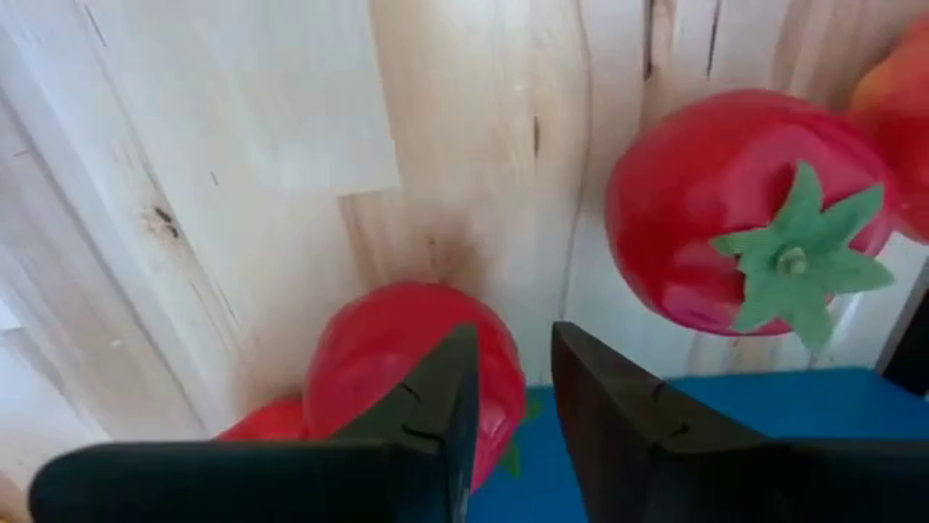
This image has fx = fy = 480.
| the glossy red tomato located at 701,180 approach depth from the gripper tips (centimetres) | 1.3 |
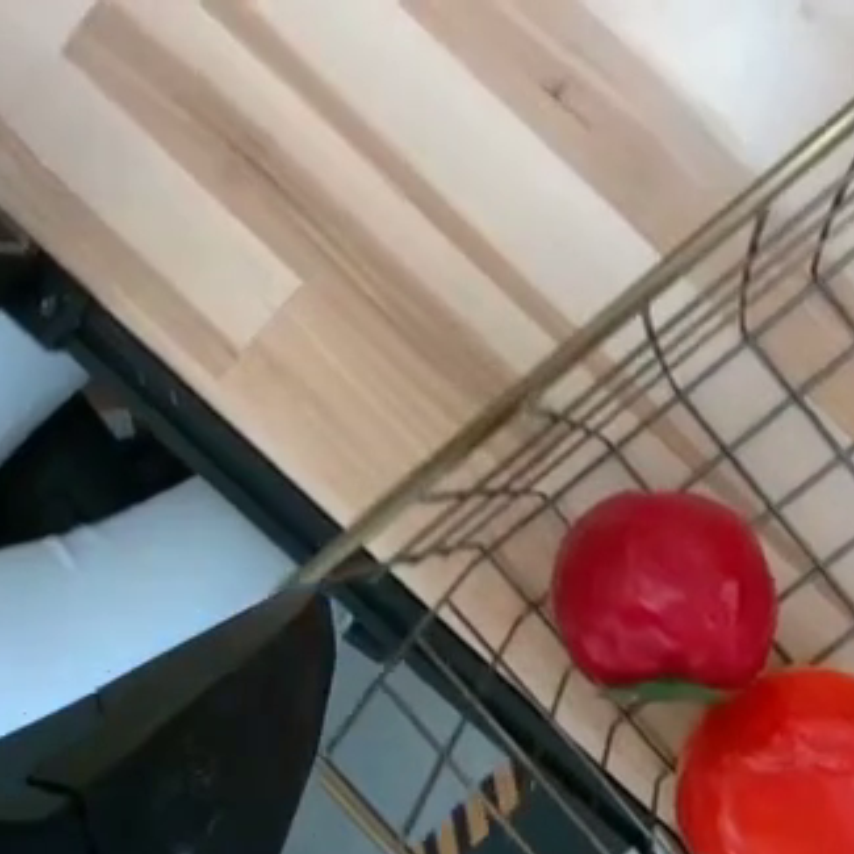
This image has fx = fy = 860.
| the glossy red tomato located at 813,813 approach depth from the gripper tips (centimetres) | 9.0 |
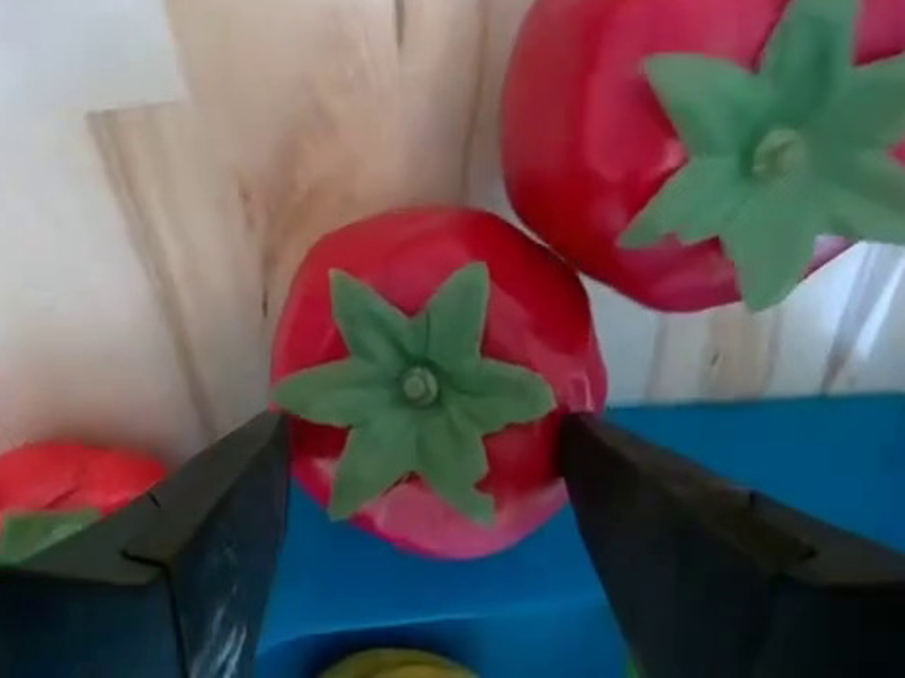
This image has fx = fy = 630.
| the blue bin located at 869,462 approach depth from the gripper tips (centimetres) | 5.7 |
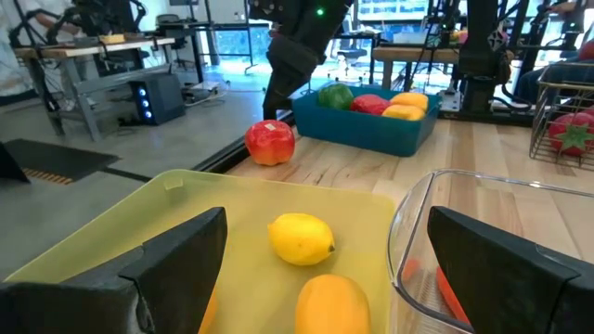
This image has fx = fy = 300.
| the lemon approach depth from the gripper tips (centimetres) | 14.2 |
